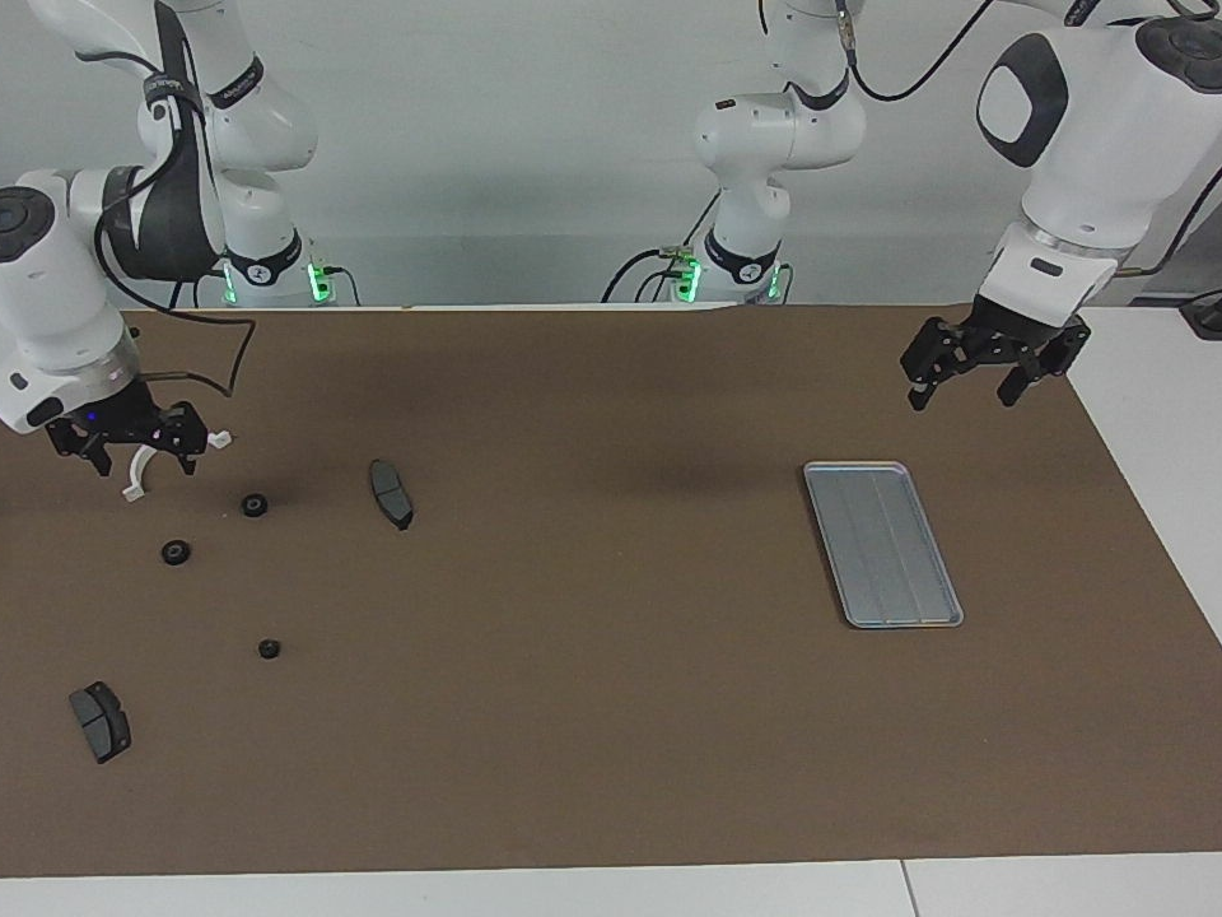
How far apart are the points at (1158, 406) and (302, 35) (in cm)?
158.5
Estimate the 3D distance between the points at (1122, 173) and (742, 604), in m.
0.57
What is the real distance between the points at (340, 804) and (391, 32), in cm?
136.6
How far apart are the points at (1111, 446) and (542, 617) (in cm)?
85.5
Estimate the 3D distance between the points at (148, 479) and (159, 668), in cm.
27.1
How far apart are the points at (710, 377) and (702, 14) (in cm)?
80.2
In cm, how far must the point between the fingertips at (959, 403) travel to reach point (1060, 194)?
24.0
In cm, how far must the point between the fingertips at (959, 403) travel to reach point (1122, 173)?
27.2
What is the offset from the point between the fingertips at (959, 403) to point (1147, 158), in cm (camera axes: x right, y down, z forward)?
-1.2, -14.7, -24.3
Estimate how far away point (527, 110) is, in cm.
164.8
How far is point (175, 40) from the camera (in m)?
0.70
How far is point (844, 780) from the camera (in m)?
0.83
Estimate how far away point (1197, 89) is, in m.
0.49
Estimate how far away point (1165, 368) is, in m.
1.20
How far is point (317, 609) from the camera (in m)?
0.94
